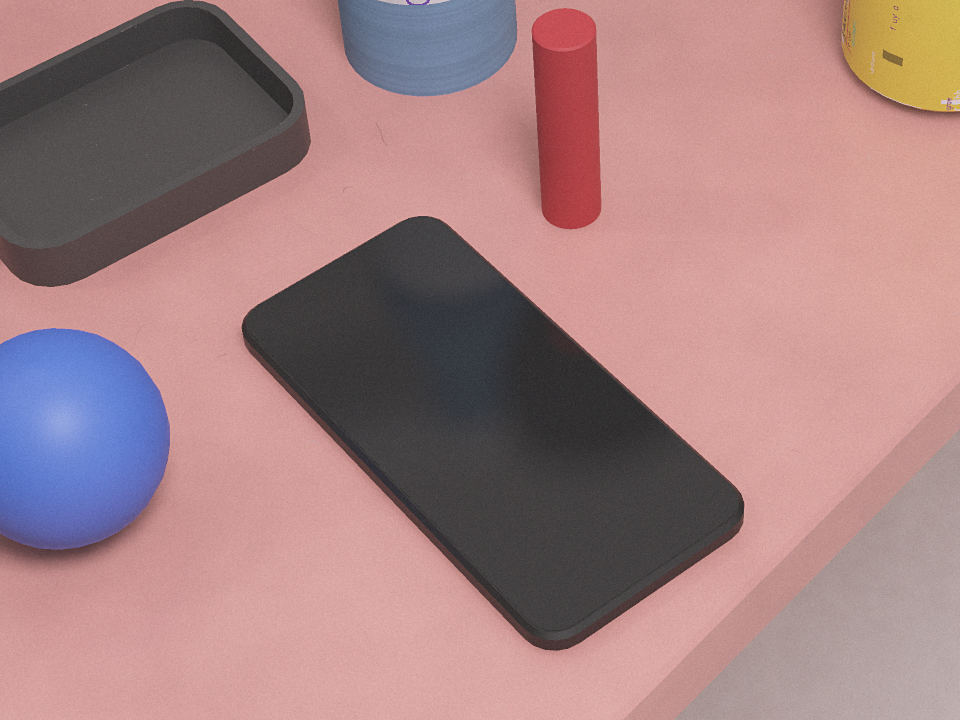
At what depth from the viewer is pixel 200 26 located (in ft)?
2.642

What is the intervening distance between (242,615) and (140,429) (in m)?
0.060

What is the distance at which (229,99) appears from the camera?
789 millimetres

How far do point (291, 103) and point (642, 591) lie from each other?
224mm

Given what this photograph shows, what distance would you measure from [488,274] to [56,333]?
141mm

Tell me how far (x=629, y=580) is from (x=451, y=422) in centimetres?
7.7

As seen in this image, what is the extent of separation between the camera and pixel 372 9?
766 millimetres

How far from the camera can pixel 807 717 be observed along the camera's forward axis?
1479 millimetres

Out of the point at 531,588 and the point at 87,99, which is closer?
the point at 531,588

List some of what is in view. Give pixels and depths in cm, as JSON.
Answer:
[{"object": "phone", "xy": [494, 431], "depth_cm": 68.1}, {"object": "ball", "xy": [76, 438], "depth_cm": 63.0}]

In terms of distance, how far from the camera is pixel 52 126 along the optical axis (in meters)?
0.786

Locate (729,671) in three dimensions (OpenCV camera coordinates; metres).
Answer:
(0.160, 0.200, 1.504)

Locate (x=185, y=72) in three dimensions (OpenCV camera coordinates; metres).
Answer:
(-0.100, -0.098, 0.799)

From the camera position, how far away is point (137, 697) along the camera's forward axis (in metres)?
0.638

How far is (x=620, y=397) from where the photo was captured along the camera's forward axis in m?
0.687

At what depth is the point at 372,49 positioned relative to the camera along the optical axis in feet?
2.561

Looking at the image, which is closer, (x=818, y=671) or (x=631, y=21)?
(x=631, y=21)
